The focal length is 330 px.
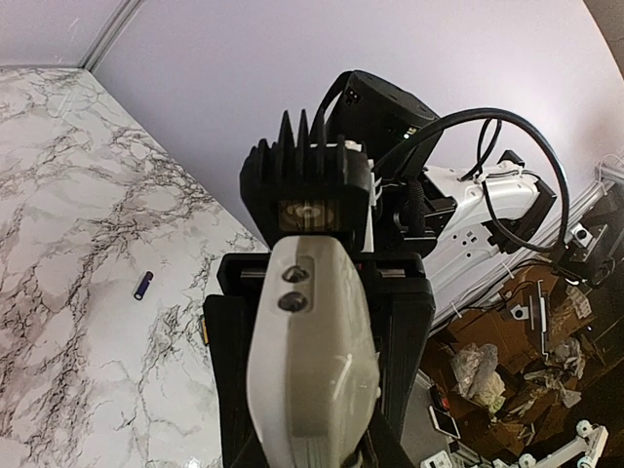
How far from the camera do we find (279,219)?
0.103 meters

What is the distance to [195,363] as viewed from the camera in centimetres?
33.8

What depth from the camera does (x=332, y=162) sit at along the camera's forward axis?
0.088 meters

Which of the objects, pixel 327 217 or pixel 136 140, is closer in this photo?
pixel 327 217

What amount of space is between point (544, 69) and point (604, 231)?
0.398 meters

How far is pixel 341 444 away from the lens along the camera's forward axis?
0.057 metres

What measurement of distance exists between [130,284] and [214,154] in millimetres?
371

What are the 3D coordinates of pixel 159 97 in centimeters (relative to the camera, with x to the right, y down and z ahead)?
(-33.0, -29.7, 58.8)

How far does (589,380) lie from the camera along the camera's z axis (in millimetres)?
2467

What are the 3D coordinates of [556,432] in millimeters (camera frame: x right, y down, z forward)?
(2787, 2239, 2694)

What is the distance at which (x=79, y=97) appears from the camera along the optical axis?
45.2cm

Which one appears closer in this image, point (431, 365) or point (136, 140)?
point (136, 140)

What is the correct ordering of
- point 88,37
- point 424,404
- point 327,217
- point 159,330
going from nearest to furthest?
point 327,217, point 159,330, point 88,37, point 424,404

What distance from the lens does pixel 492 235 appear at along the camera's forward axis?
16.22 inches

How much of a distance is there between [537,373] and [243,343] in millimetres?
3331

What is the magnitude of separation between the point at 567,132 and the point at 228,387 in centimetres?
81.3

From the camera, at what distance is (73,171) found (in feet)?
1.166
